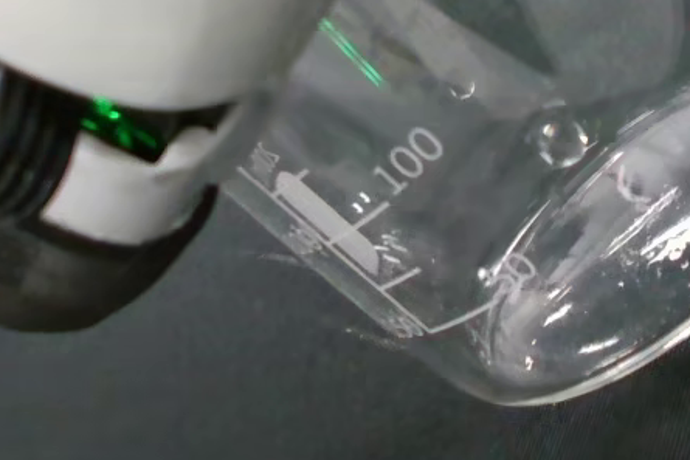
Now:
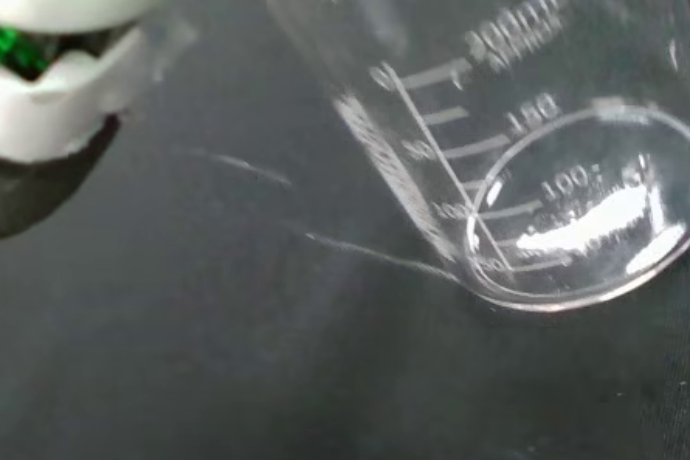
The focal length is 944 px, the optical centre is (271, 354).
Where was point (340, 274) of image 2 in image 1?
[376, 374]
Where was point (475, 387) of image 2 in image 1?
out of view
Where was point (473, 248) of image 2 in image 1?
[516, 318]
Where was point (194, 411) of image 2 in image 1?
out of view
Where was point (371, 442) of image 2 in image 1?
out of view
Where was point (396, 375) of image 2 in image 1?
out of view
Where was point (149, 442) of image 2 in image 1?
out of view
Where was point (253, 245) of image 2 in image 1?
[288, 346]
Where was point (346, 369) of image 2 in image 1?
out of view
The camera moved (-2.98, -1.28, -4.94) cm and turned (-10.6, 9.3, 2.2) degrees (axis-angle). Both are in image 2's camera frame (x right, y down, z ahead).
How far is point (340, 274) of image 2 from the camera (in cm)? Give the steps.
Same point in image 1: (376, 374)
Lens distortion: small
Corrected for the turn = (376, 374) rotated by (10.6, -9.3, -2.2) degrees = (220, 197)
Parallax in x = 220 - 340 = -120 px
Pixels from centre = 220 - 271 = -51 px
Depth = (focal length * move right - pixels from centre * move ahead) / parallax = (944 * (-2.98) - (-51) * (-4.94)) / (-120) = (-2813.12 - 251.94) / (-120) = -3065.06 / (-120) = 25.5 cm
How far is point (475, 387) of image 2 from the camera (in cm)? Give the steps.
Same point in image 1: out of view, so can't triangulate
Depth: about 21.2 cm
